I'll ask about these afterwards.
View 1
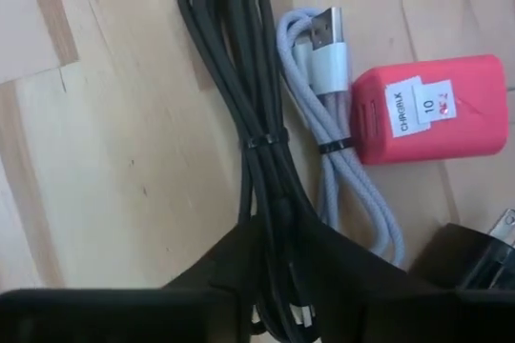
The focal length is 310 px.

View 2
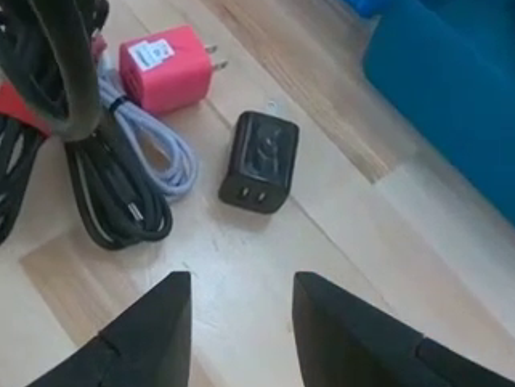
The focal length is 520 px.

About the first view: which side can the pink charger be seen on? Right.
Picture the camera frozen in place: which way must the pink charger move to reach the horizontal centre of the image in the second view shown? Right.
